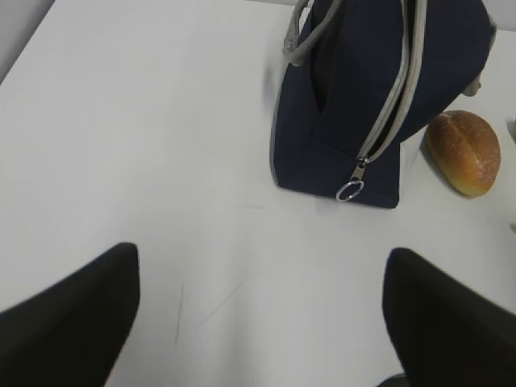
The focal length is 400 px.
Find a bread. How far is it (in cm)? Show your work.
Location: (464, 151)
Endpoints: (440, 171), (493, 131)
Size in the image = √((493 − 440)² + (171 − 131)²) = 66 px
Physical size ≈ 7.2 cm
Distance from the camera = focal length × physical size / size in the image = 400 × 7.2 / 66 = 43.6 cm
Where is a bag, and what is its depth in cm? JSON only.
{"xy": [378, 88], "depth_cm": 30.0}
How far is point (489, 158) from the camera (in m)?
0.43
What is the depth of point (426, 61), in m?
0.29
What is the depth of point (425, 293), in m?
0.10
